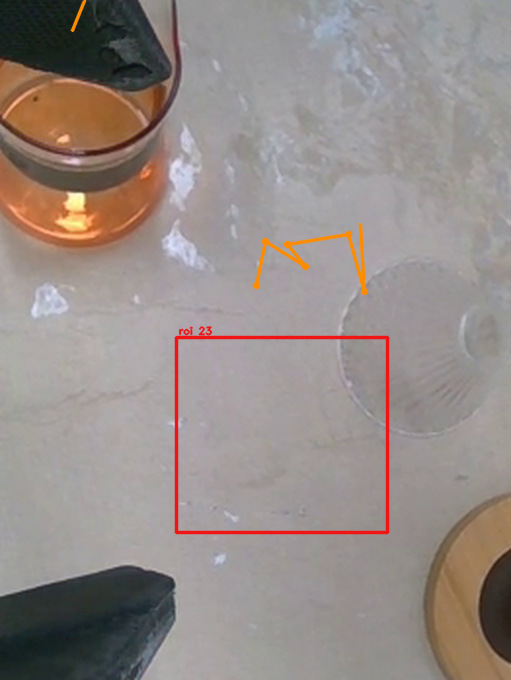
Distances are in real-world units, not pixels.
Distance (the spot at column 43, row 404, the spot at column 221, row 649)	15.0 cm.
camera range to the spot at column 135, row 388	41.6 cm.
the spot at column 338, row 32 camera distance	45.3 cm.
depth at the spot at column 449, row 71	46.5 cm.
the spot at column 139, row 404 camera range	41.5 cm.
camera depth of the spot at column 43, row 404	40.6 cm.
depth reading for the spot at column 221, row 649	41.4 cm.
